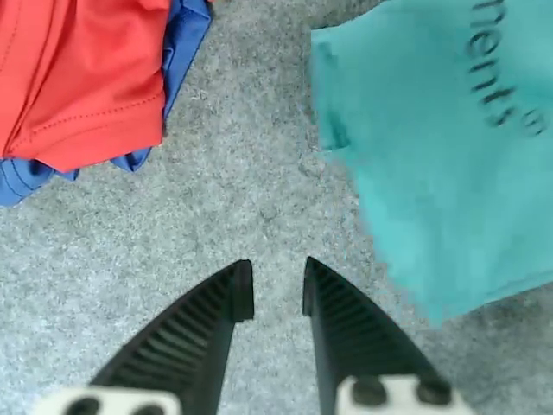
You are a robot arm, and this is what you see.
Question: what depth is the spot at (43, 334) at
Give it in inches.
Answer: About 8.4 inches

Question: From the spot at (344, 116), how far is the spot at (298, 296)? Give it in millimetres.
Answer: About 93 millimetres

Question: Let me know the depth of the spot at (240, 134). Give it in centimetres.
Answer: About 17.4 centimetres

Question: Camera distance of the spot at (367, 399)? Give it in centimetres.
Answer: About 7.3 centimetres

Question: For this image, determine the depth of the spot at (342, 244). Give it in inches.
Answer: About 7.6 inches

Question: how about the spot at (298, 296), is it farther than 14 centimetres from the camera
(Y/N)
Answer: Y

